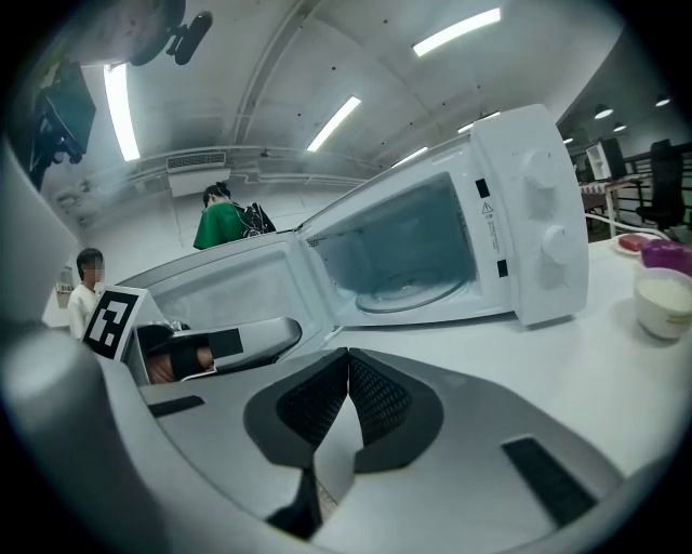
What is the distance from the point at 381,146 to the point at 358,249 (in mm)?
5087

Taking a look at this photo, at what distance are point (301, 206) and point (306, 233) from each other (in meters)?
3.649

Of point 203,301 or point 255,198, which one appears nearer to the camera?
point 203,301

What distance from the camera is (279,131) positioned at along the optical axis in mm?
2408

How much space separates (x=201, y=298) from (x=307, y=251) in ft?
0.686

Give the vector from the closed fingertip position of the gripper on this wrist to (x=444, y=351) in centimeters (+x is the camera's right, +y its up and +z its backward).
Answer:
(13.9, -5.6, -8.8)

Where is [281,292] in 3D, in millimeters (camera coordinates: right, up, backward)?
(-127, -38, -291)

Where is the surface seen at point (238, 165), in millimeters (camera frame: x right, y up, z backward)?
(-1962, 1901, -2252)

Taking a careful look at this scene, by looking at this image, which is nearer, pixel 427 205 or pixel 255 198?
pixel 427 205

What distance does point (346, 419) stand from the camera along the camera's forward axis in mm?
151

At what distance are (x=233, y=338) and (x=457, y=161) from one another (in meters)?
0.289

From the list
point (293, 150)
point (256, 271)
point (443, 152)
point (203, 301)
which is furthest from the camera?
point (293, 150)

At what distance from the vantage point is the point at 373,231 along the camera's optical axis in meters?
0.503

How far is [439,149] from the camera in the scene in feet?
0.516

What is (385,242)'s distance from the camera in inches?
19.57

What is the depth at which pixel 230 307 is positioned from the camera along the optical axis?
22.4 centimetres

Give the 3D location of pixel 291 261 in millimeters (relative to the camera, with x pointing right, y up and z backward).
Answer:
(-113, 22, -306)

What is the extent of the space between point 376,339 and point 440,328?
11.5 cm

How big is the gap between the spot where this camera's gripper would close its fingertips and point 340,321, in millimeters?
252

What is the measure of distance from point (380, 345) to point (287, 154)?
3.679 m

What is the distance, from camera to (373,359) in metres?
0.087

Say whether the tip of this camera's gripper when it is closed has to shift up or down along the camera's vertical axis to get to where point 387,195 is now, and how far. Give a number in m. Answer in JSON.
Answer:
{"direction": "up", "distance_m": 0.161}

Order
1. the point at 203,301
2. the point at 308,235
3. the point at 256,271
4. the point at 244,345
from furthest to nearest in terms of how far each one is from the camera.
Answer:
the point at 308,235 → the point at 256,271 → the point at 203,301 → the point at 244,345

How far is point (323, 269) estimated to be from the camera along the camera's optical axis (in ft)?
1.165

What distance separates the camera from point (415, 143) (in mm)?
3958

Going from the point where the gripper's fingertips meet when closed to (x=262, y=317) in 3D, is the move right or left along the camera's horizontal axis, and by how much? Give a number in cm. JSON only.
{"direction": "left", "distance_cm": 14.4}

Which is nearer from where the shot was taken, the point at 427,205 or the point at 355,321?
the point at 355,321
